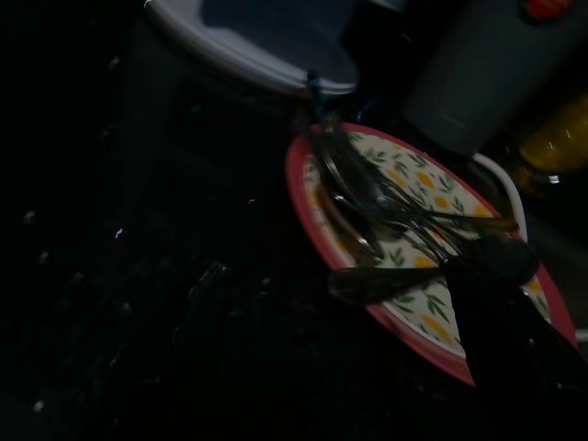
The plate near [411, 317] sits 19.1 centimeters from the camera.
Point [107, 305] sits 13.5 centimeters from the camera.
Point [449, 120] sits 41.9 centimeters from the camera.
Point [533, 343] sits 7.0 centimeters from the camera.
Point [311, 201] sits 21.3 centimeters from the camera.
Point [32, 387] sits 10.9 centimeters from the camera.
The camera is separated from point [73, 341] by 12.2 centimeters.
